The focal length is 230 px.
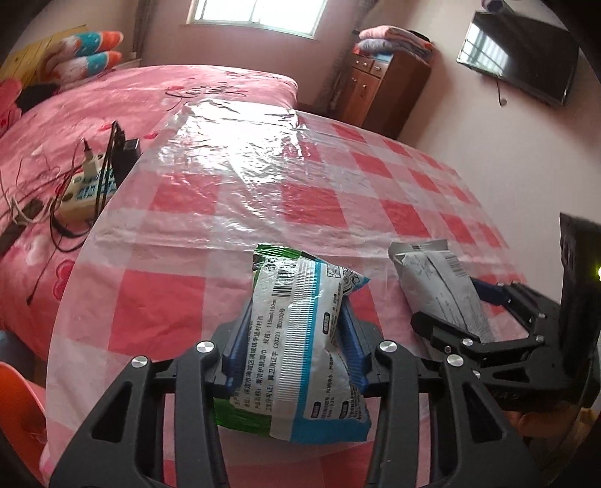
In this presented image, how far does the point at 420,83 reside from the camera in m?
1.12

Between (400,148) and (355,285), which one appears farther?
(400,148)

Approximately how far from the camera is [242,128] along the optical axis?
28.2 centimetres

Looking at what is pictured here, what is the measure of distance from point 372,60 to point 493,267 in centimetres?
181.7

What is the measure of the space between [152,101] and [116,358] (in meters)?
0.78

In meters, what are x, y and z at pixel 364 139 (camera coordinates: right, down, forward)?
(0.125, -0.195, 0.381)

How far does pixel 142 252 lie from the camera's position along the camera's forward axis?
0.13 meters

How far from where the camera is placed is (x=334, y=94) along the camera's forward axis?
2051 mm

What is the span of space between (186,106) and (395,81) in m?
1.46

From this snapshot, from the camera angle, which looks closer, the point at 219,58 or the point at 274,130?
the point at 274,130

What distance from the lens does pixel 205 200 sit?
17.6cm

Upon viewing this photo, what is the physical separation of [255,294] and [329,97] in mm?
2610

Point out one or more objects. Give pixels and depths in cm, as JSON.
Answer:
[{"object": "wooden cabinet", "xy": [383, 86], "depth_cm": 118.2}, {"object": "pink bed", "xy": [150, 94], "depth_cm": 57.4}, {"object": "grey packet", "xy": [443, 274], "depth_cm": 15.0}]

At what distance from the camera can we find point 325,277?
0.12m

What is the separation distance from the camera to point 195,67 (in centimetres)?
107.0

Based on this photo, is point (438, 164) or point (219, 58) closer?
point (438, 164)

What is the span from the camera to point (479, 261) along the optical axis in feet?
0.79

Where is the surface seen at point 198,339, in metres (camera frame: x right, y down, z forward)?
(-0.053, 0.051, 0.109)
